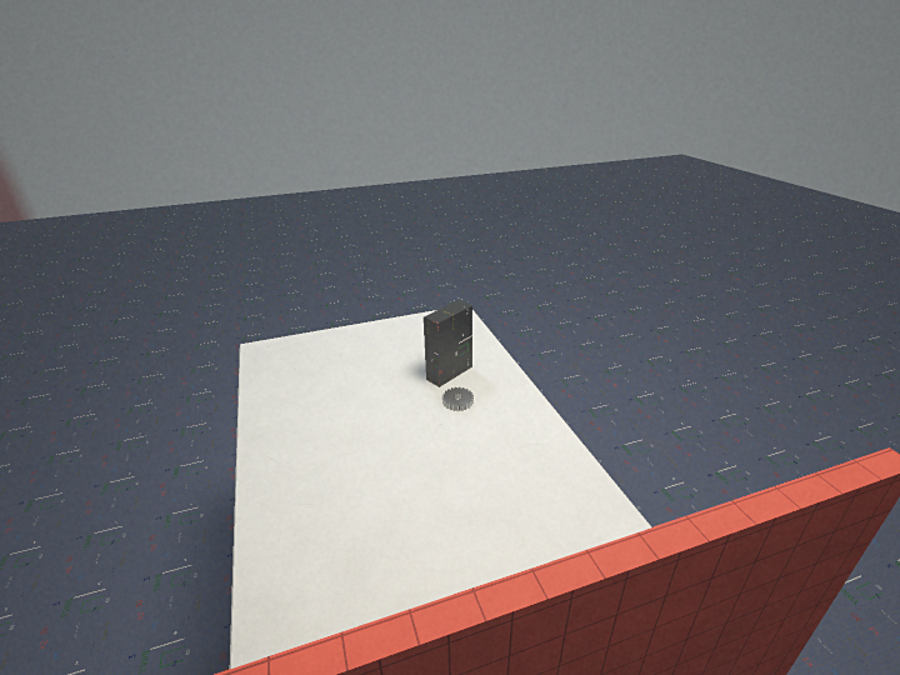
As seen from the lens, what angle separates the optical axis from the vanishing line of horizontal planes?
~31°
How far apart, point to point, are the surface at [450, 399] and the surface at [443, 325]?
~13 cm
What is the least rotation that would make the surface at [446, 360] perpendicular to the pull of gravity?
~90°
